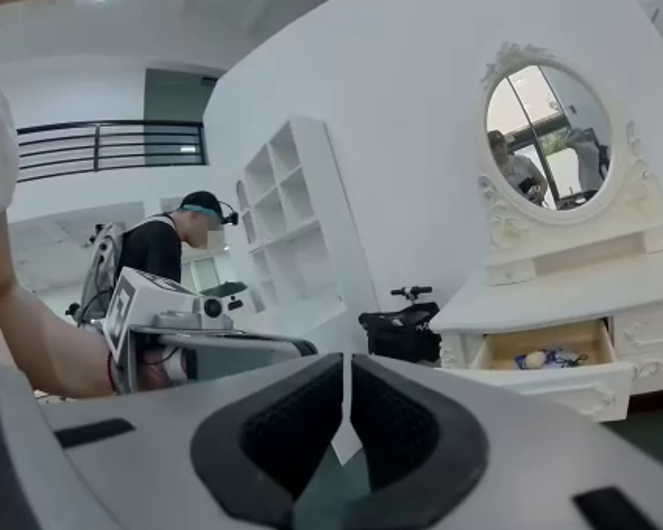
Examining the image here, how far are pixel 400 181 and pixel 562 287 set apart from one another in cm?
81.7

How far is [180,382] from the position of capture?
145 millimetres

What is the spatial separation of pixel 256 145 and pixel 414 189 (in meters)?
1.63

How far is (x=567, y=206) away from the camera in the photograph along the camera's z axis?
0.59 m

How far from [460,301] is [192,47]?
516.9 cm

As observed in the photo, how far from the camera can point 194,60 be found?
2.83 meters

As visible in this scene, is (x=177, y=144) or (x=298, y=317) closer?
(x=298, y=317)

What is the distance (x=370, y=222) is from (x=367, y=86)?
0.76m

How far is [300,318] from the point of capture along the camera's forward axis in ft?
4.24

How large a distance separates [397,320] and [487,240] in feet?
1.65

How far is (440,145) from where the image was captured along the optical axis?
2.890 feet

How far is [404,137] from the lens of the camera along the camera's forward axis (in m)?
0.99

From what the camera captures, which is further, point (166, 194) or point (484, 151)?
point (166, 194)

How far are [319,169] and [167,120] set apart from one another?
3.43 metres

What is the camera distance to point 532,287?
1.951ft

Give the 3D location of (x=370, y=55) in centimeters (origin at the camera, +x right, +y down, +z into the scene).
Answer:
(19.3, -113.2, 98.6)

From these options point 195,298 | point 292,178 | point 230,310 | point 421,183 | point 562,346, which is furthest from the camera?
point 230,310

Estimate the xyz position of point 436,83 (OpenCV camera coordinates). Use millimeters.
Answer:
(452, -798, 805)

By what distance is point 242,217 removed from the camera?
1.88 metres

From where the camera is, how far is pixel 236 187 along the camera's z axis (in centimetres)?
184.6

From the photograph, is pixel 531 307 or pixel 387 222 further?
pixel 387 222

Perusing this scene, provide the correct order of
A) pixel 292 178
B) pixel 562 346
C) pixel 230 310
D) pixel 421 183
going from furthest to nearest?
pixel 230 310
pixel 292 178
pixel 421 183
pixel 562 346

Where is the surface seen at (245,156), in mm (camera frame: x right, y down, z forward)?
(-877, -1072, 2171)
